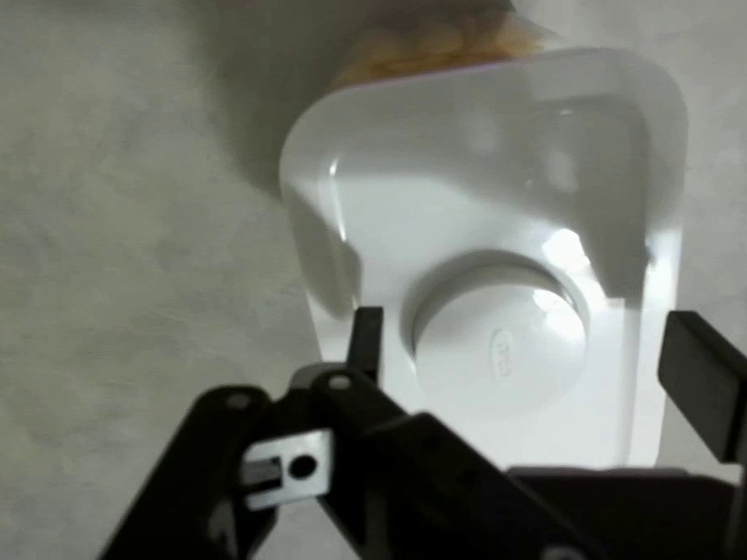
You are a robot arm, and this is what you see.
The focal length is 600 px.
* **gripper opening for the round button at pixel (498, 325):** 2.1 inches
